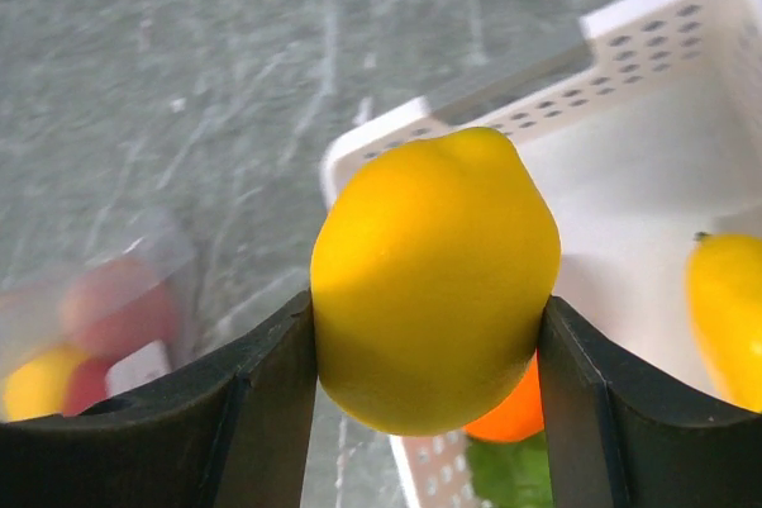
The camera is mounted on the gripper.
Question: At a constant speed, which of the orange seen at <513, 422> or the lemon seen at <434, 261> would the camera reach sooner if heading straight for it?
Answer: the lemon

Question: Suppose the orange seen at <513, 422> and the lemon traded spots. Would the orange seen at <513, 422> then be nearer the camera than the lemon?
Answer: yes

